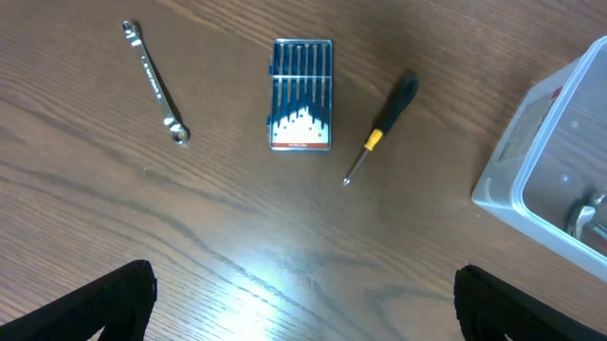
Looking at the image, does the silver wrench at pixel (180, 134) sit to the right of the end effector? no
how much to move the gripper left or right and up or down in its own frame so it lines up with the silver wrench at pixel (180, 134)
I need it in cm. 14.7cm left / 4.8cm down
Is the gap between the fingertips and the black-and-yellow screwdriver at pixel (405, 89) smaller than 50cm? yes
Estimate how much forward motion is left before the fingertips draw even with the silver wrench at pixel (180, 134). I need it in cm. 27.3cm
